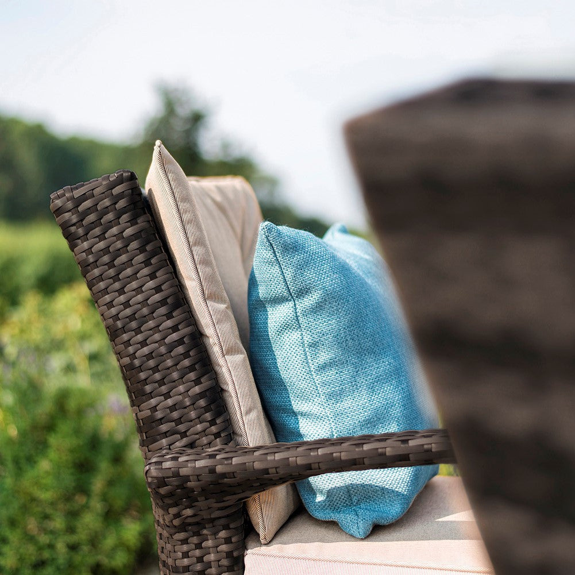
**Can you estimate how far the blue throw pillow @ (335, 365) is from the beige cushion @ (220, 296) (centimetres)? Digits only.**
18.5

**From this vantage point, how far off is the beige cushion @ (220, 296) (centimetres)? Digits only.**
125.2

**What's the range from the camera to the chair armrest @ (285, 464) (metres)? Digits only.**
1.123

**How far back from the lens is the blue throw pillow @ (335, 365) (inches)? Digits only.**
48.1

